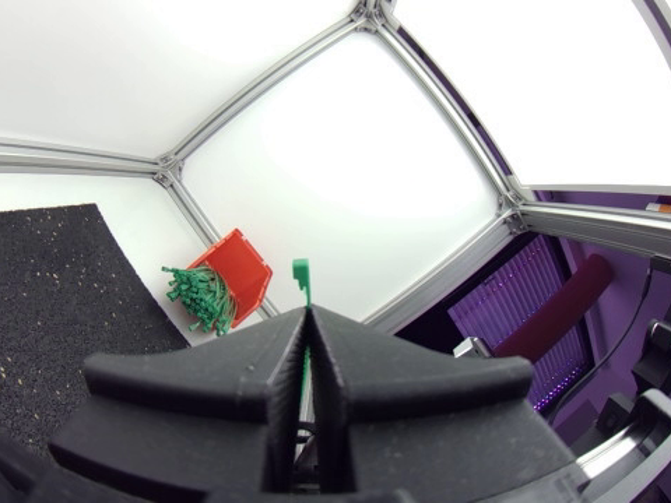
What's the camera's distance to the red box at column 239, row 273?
about 73.1 cm

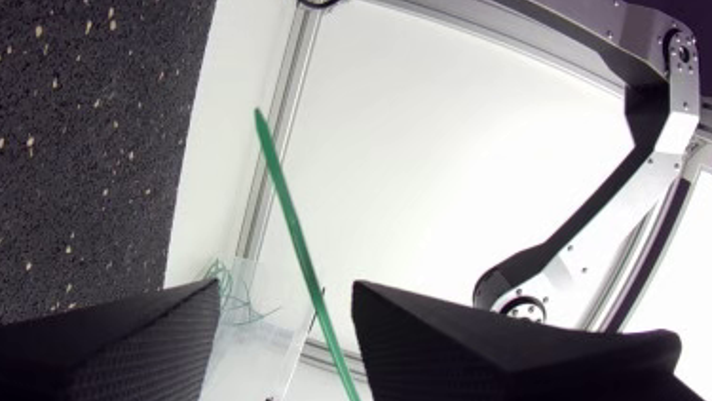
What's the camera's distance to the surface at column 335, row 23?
about 69.5 cm

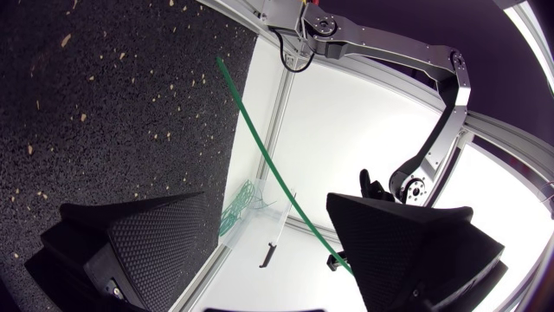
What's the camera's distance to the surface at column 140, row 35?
about 12.2 cm

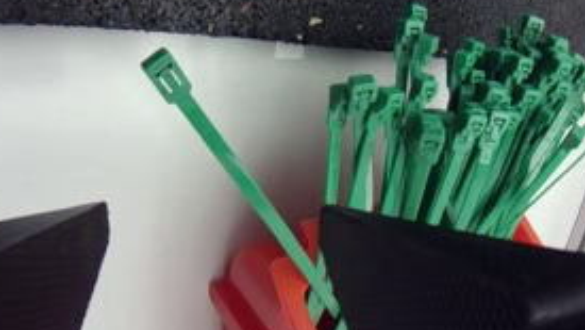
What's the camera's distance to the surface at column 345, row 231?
about 10.8 cm

